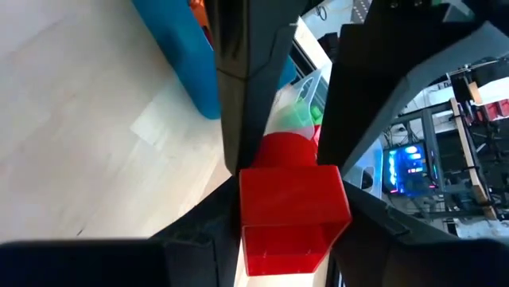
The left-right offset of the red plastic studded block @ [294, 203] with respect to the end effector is 0.1 inches to the right.
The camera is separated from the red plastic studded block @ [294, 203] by 3.0 inches.
